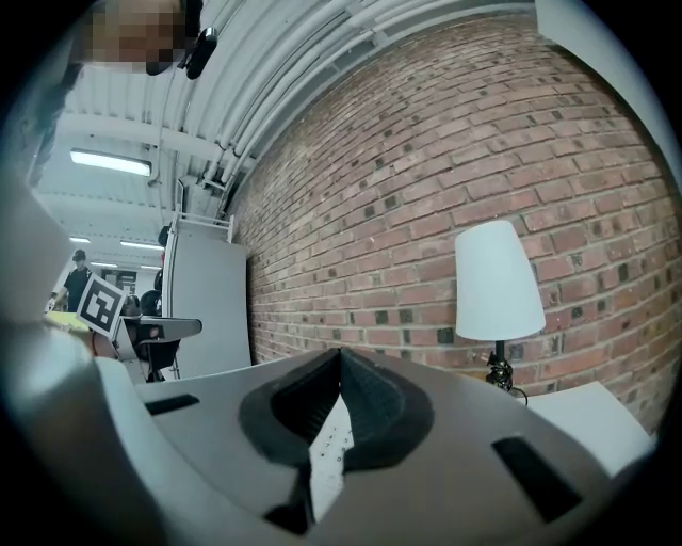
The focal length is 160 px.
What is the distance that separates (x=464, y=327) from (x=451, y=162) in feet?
1.431

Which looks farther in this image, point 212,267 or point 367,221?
point 212,267

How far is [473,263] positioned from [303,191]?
81.1 centimetres

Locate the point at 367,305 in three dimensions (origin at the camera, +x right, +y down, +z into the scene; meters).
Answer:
(0.083, 0.109, 0.504)

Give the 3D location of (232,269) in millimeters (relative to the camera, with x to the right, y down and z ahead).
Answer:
(-748, -15, 993)

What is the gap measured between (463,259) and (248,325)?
139.0 cm

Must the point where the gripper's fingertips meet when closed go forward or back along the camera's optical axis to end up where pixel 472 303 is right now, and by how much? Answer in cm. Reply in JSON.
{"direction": "forward", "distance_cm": 9.4}

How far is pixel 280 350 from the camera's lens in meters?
0.820

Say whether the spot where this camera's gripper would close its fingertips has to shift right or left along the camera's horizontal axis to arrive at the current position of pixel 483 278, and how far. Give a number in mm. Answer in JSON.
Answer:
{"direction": "right", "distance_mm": 211}

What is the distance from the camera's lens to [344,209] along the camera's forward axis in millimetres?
591

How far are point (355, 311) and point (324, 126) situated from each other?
0.988 metres

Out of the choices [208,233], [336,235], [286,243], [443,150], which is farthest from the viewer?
[208,233]

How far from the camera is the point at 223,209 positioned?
202.2 cm

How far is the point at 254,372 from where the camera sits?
0.067m

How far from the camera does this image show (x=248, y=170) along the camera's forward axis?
1.603 m

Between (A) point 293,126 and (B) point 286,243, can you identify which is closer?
(B) point 286,243

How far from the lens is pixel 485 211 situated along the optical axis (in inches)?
11.90

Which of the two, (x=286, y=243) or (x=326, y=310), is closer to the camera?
(x=326, y=310)

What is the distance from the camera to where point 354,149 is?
1.896ft

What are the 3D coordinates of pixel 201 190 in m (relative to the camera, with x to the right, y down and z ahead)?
(-1.807, -1.054, 1.573)

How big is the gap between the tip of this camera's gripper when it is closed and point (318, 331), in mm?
572

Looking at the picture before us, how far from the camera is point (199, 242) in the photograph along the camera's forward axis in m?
0.871

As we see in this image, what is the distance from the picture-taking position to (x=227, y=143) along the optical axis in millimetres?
1049

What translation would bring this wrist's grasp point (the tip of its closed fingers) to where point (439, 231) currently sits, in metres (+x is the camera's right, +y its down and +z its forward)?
(0.264, -0.156, 0.270)

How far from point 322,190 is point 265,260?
58.9cm

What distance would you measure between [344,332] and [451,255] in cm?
41.6

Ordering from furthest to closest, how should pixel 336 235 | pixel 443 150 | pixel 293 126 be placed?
pixel 293 126, pixel 336 235, pixel 443 150
